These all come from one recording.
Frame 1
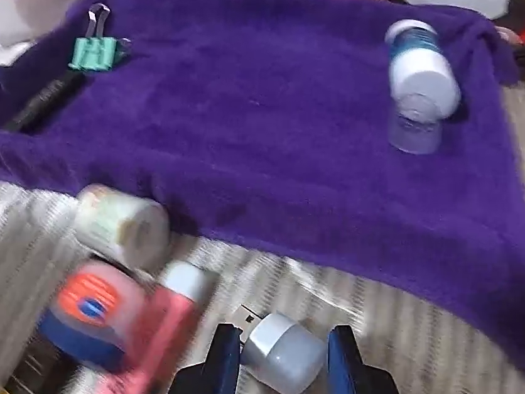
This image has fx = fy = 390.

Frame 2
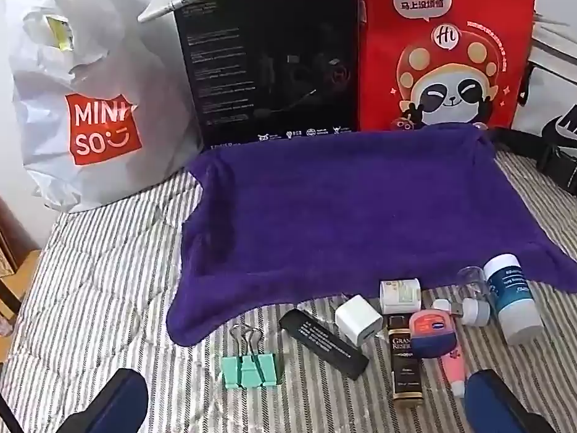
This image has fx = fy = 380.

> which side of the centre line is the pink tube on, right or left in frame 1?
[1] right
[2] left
2
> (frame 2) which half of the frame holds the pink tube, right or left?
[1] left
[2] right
2
